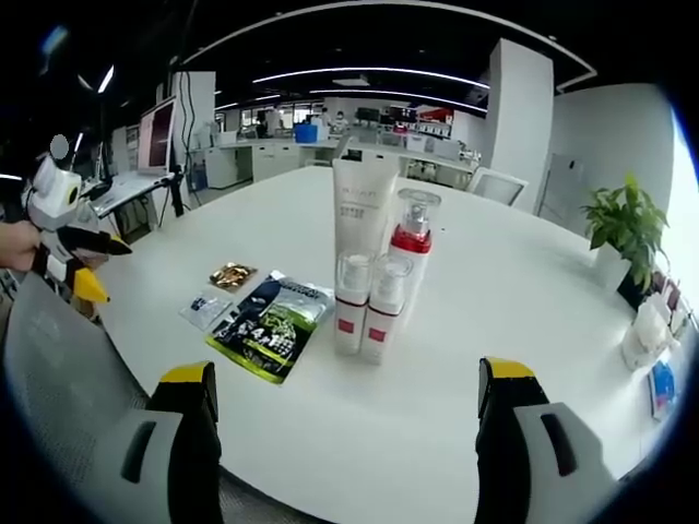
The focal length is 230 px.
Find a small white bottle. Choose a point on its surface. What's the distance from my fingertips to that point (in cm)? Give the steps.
Where the fingertips would meet: pixel (365, 355), depth ≈ 12.8 cm
Small white bottle: pixel (387, 300), depth ≈ 18.2 cm
Ahead = object depth − fingertip depth = 18.2 − 12.8 = 5.4 cm
Right of the fingertips ≈ 2.2 cm
Down from the fingertips ≈ -2.4 cm
Total distance = √(ahead² + right² + down²) = √(5.4² + 2.2² + (-2.4)²) = 6.3 cm
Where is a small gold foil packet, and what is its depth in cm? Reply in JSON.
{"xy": [232, 275], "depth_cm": 34.9}
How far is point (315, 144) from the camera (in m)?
2.542
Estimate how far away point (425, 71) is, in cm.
326.5
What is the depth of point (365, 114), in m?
4.538
